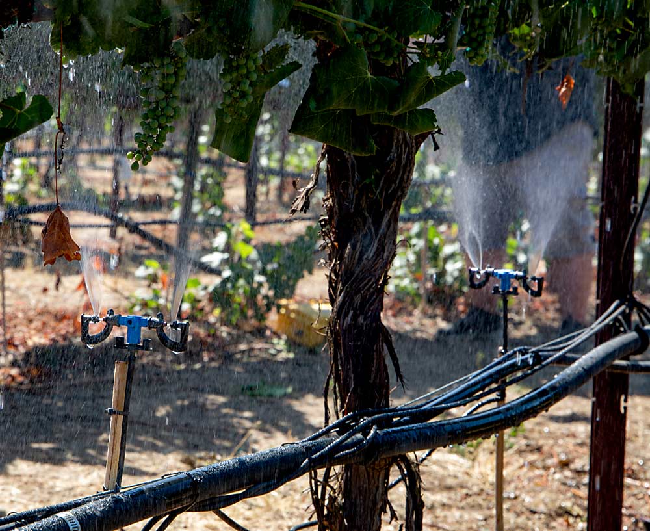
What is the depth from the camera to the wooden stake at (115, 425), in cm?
267.2
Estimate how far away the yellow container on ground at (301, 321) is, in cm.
733.2
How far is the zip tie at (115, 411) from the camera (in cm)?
267.4
